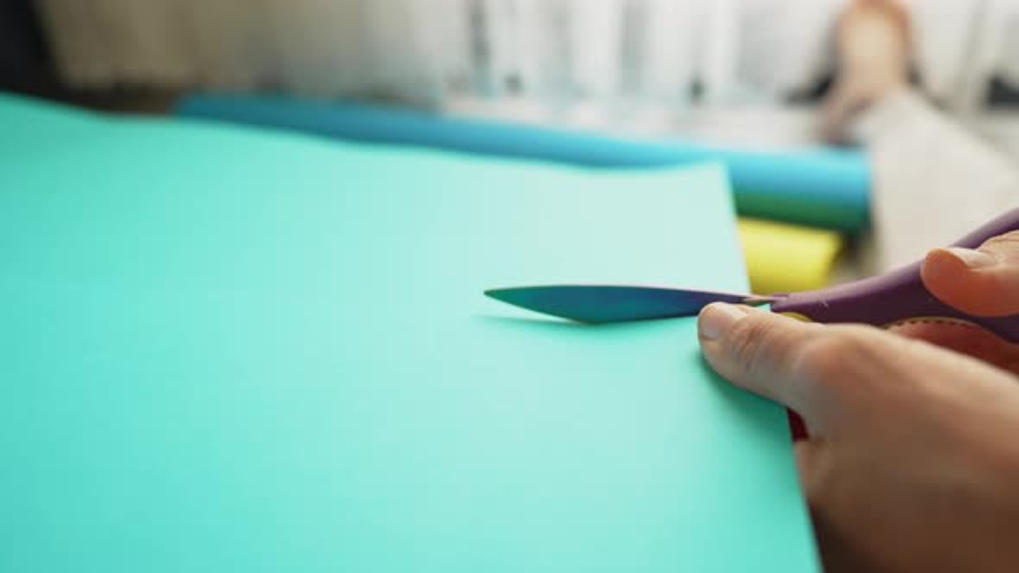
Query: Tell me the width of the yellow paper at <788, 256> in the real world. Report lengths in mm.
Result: 39mm
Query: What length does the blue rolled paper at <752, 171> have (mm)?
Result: 465mm
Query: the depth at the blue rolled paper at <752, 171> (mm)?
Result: 696mm
